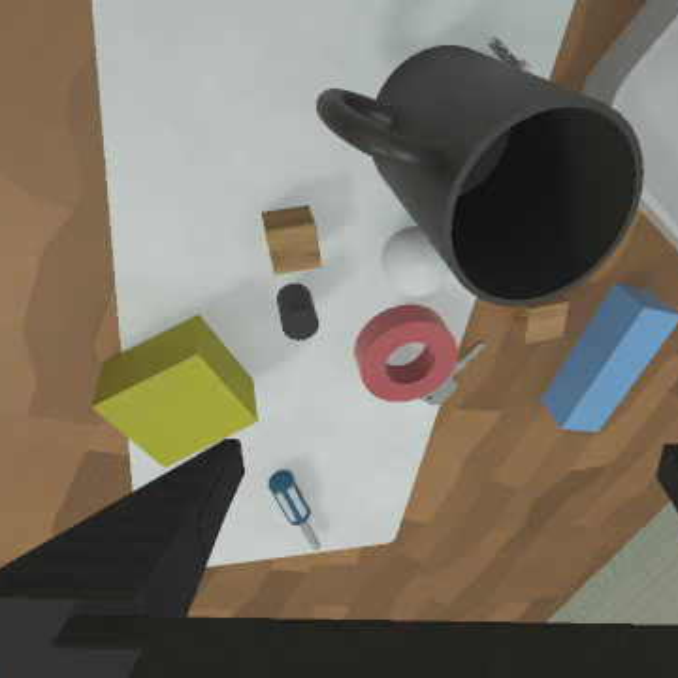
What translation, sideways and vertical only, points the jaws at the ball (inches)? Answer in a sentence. Getting the TCP in line with the ball takes 0.4 inches left and 0.4 inches up.
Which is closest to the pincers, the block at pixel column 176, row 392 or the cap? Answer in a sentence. Of the cap and the block at pixel column 176, row 392, the fingertips are closer to the cap.
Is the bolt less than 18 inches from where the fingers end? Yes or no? yes
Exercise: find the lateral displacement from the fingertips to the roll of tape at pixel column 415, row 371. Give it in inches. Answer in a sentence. The left/right displacement of the roll of tape relative to the tool tip is 0.3 inches left.
